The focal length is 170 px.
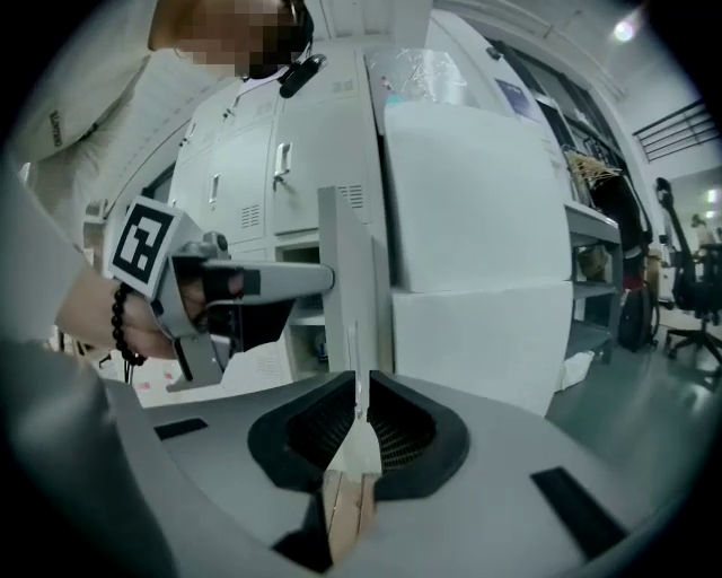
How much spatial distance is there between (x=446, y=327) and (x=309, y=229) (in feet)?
1.30

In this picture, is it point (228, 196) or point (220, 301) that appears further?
point (228, 196)

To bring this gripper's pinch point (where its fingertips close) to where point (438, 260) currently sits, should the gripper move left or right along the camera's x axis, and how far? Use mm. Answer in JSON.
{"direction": "right", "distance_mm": 179}

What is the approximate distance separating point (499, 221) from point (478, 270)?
13.5cm

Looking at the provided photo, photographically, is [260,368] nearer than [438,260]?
No

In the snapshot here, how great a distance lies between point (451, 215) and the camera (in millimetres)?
348

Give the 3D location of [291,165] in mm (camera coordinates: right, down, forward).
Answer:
(-195, -342, 398)

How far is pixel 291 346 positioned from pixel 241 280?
415 mm

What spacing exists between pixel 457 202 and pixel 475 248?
116mm

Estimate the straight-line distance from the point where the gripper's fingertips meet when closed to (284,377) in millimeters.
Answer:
478

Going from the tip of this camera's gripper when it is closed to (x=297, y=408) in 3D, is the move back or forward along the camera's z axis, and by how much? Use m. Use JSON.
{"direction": "back", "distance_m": 0.047}

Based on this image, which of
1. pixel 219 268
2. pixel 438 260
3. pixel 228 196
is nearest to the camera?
pixel 219 268

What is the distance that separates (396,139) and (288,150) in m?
0.31

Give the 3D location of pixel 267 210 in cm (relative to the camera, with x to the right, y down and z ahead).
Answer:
(-25.9, -21.4, 41.7)

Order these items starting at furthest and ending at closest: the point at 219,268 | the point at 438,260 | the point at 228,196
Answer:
the point at 228,196
the point at 438,260
the point at 219,268

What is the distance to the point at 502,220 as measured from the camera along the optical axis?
331 mm

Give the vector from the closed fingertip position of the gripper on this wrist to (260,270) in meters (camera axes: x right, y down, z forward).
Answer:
(-0.069, -0.066, 0.010)

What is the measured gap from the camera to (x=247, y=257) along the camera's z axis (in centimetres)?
43.6

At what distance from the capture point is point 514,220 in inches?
12.80

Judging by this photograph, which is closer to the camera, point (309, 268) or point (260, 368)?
point (309, 268)

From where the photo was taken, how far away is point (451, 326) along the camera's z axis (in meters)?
0.34

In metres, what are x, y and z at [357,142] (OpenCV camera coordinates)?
(-0.012, -0.390, 0.379)

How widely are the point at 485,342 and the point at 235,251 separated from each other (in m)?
0.71

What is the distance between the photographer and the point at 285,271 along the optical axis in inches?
4.92

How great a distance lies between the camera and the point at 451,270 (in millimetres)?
358

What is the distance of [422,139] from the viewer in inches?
13.17

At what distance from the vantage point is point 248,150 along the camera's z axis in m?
0.41
